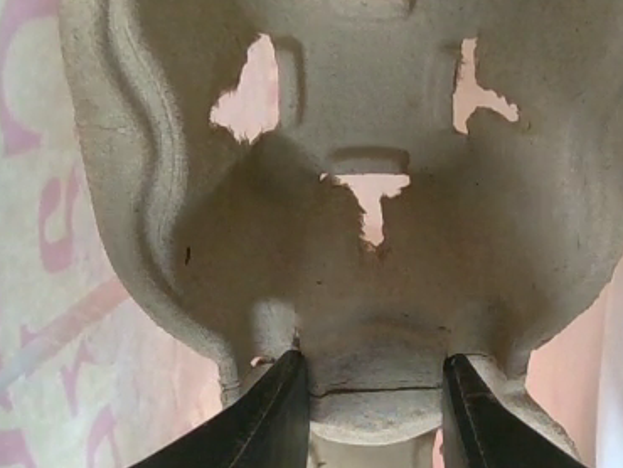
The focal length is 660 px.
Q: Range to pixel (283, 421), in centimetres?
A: 9.9 centimetres
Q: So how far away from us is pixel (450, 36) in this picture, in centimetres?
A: 13.5 centimetres
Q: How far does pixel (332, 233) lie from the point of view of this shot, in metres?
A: 0.148 metres
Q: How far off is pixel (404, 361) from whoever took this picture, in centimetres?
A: 13.5 centimetres
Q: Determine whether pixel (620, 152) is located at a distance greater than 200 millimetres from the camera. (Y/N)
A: N
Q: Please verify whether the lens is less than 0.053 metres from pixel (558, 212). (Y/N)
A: N
